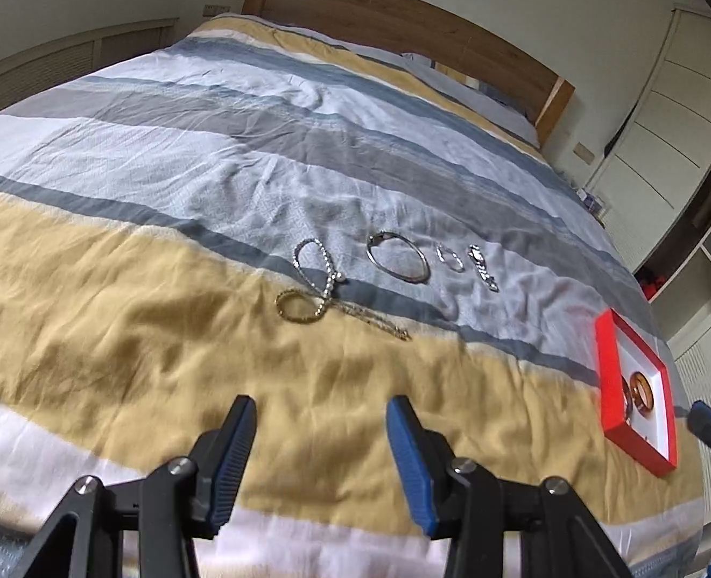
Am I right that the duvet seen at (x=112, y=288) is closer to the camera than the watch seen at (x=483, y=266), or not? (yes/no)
yes

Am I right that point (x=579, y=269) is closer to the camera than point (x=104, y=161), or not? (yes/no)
no

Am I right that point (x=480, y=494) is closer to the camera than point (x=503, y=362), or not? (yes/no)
yes

